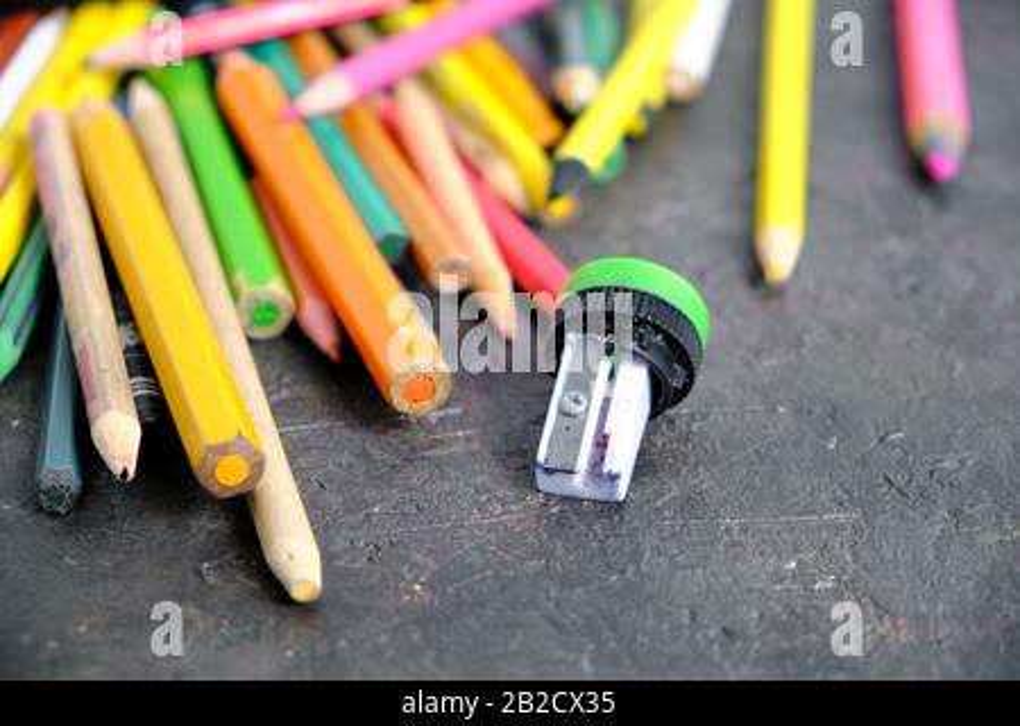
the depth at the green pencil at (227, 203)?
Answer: About 39.1 centimeters
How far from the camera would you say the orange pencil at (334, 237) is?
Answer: About 38.2 centimeters
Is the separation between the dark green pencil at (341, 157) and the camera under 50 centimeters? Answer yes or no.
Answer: Yes
